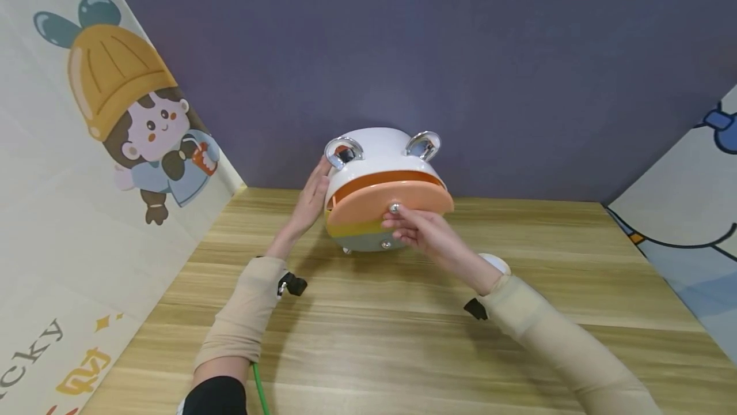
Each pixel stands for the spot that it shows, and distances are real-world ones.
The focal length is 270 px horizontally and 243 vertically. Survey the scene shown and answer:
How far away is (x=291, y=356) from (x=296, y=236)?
22.0 centimetres

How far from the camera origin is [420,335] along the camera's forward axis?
46.7cm

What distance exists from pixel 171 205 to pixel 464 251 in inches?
21.61

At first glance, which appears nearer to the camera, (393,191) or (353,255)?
(393,191)

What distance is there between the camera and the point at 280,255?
437 mm

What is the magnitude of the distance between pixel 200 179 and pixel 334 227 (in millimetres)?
372

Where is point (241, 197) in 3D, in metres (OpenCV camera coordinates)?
(-0.343, -0.033, 0.743)

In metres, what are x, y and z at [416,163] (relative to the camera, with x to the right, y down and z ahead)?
(0.089, -0.086, 0.466)

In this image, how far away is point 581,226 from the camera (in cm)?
65.1

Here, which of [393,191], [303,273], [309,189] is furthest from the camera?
[303,273]

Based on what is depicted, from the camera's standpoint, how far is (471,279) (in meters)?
0.36

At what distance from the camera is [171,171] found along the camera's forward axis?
52.5cm

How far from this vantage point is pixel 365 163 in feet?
1.48

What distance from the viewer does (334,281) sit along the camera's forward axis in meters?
0.56

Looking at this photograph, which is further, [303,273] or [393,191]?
[303,273]

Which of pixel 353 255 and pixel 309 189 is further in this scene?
pixel 353 255

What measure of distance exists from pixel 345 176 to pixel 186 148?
1.199 ft

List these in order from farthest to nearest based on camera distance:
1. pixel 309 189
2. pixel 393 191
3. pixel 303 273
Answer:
pixel 303 273, pixel 309 189, pixel 393 191

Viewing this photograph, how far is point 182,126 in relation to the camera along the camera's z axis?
1.788 ft

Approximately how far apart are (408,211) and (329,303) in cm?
27.0

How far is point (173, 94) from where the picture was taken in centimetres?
51.7

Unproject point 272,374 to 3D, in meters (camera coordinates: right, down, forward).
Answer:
(-0.149, 0.296, 0.429)

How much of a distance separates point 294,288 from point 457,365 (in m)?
0.30
